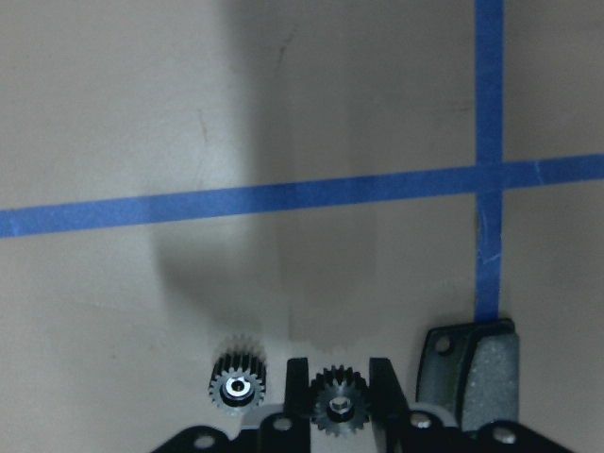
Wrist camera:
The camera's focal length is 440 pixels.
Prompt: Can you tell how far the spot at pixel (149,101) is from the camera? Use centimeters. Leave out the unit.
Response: 14.7

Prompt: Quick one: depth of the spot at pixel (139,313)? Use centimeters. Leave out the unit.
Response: 16.6

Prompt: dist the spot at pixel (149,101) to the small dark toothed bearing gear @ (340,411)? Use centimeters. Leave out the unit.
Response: 12.0

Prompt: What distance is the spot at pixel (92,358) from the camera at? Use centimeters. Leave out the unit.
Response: 16.9

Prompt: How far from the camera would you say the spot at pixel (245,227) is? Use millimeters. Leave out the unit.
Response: 160

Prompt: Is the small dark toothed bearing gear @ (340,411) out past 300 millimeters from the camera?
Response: no

